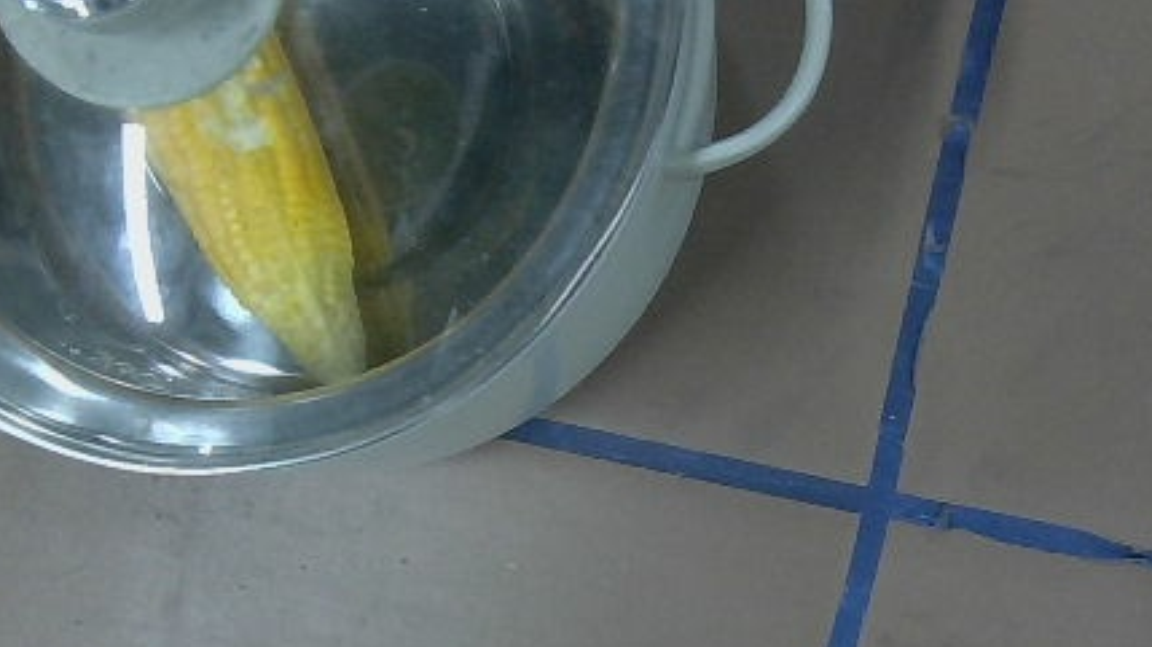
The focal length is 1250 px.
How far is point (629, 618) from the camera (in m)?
0.45
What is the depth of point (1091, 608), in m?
0.44
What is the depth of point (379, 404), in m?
0.31
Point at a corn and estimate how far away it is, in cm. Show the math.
Location: (237, 154)
Edge pixels: (204, 251), (336, 197)
Size in the image = sqrt((336 - 204)^2 + (251 - 197)^2) = 143 px
Physical size: about 4.0 cm
Distance = focal length * physical size / size in the image = 1250 * 4.0 / 143 = 35.0 cm
